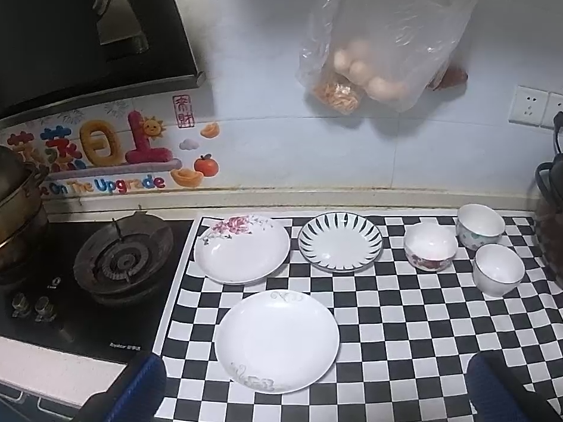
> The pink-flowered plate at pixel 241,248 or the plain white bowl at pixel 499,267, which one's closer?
plain white bowl
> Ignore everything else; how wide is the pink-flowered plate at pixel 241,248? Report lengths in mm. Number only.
195
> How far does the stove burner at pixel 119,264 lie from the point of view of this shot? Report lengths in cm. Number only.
69
